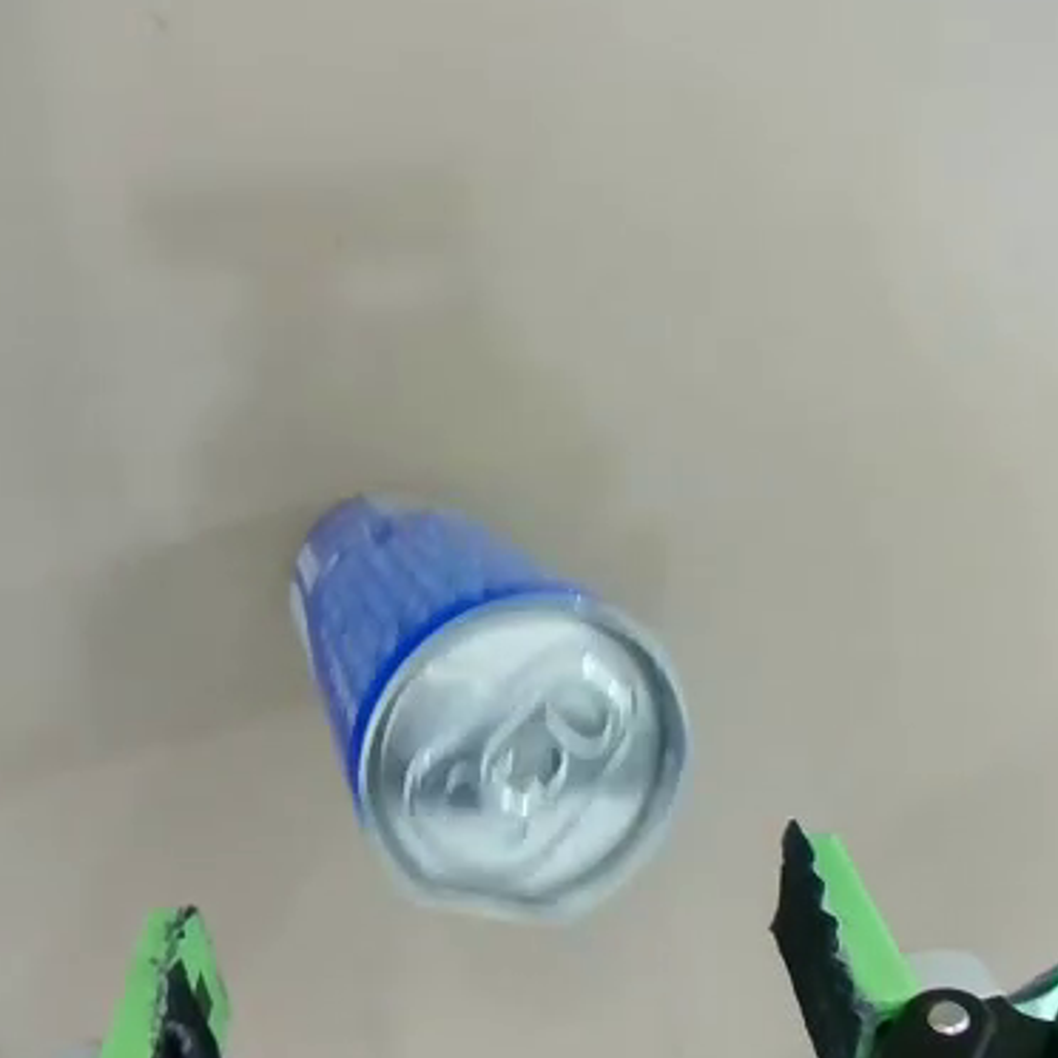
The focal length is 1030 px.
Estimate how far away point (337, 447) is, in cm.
26.8
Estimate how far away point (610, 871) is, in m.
0.17
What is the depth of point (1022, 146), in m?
0.29
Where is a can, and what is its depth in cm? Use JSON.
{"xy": [510, 723], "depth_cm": 15.5}
